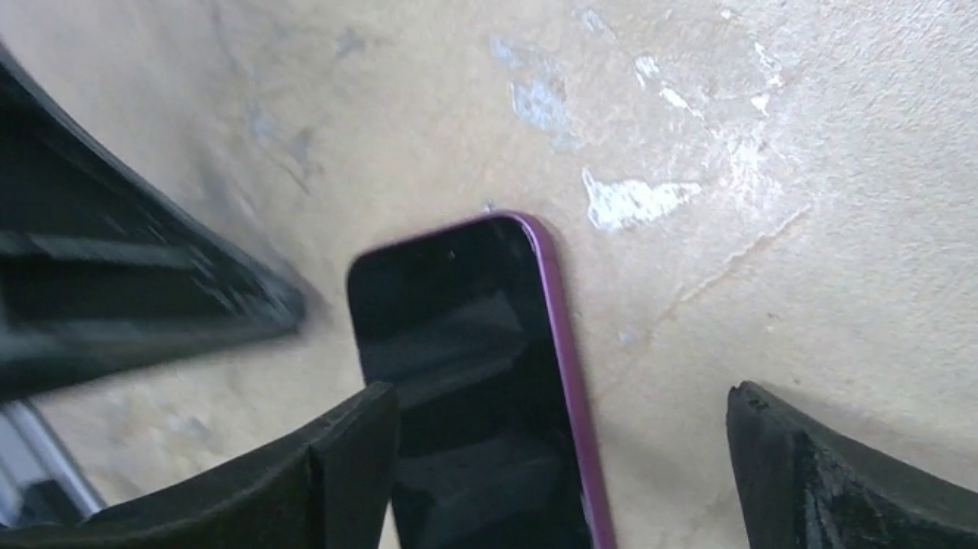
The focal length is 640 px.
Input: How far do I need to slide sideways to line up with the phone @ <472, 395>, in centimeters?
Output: left: 2.6cm
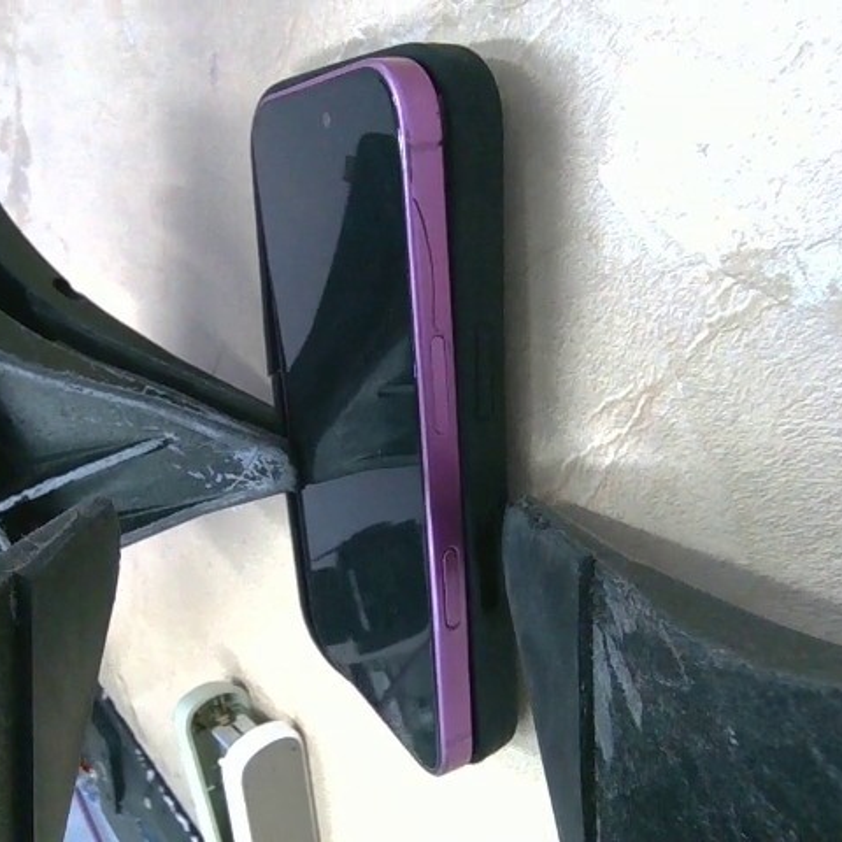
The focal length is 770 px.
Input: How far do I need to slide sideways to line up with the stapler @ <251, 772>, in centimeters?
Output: left: 2.1cm
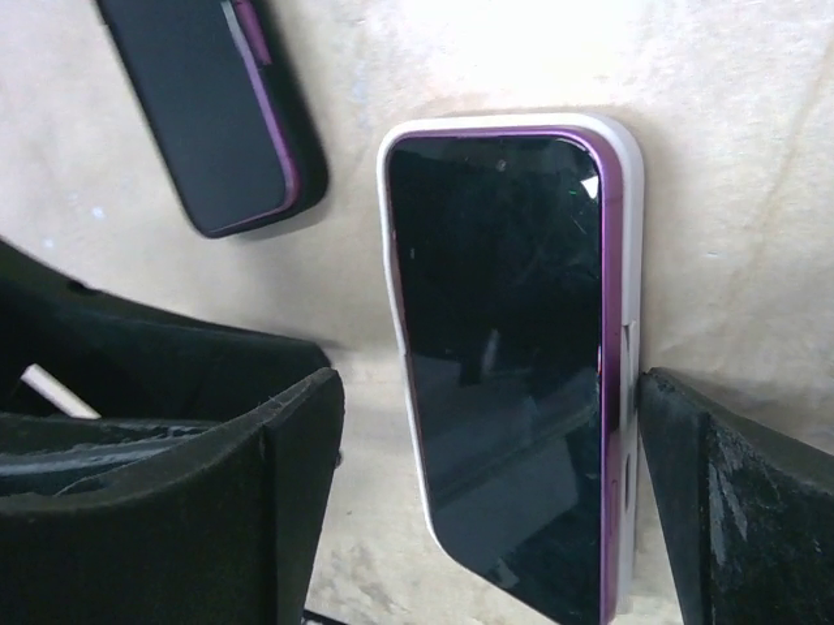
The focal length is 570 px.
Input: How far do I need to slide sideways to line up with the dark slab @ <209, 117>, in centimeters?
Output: left: 9.4cm
